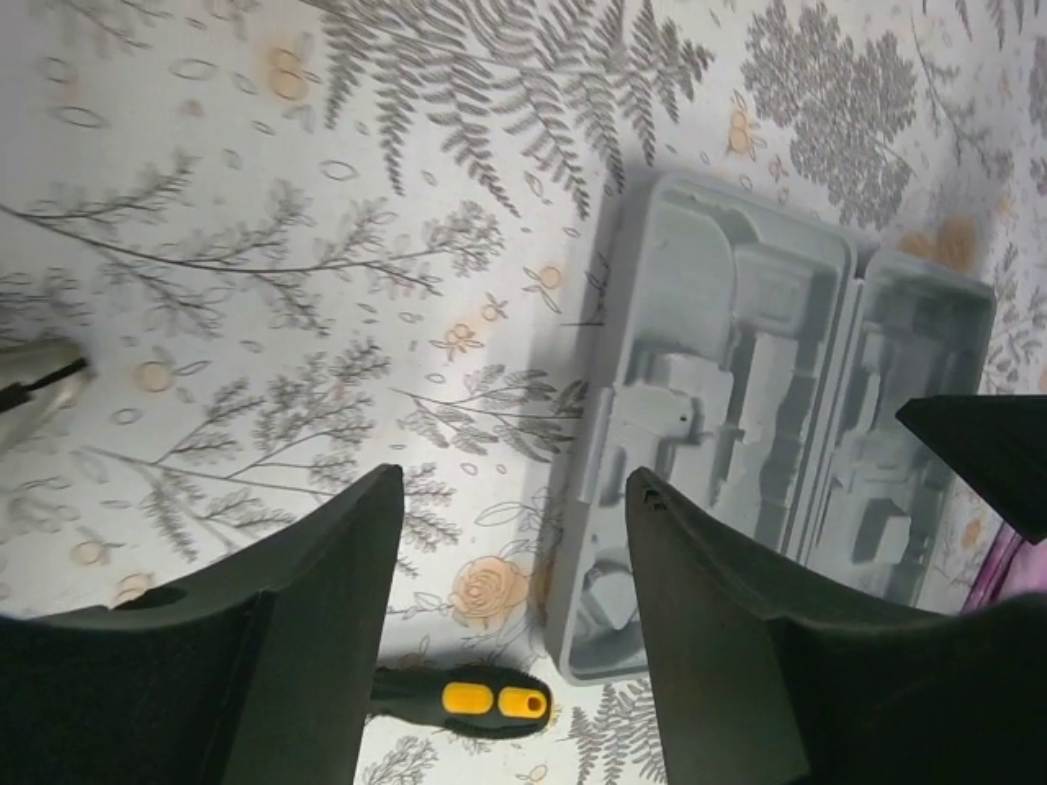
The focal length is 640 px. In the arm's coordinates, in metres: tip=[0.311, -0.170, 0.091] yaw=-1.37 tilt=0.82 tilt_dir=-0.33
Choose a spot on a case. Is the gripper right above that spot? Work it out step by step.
Case: pixel (758, 360)
Going straight down, the gripper lands at: (400, 415)
Gap right in the image ≈ 0.150 m
Gap up in the image ≈ 0.012 m
Image right, in the arm's axes = (cos(yaw), sin(yaw)) = (cos(-1.37), sin(-1.37)) = (0.199, -0.980)
Image up, in the arm's axes = (-sin(yaw), cos(yaw)) = (0.980, 0.199)
Move = gap right * image right + gap up * image up = 0.150 * (0.199, -0.980) + 0.012 * (0.980, 0.199) = (0.042, -0.145) m
New position = tip + move = (0.311, -0.170) + (0.042, -0.145) = (0.353, -0.315) m
Distance to move = sqrt(0.042^2 + (-0.145)^2) = 0.151 m
Lined up (within 0.02 m)? 0.151 >= 0.02, so no
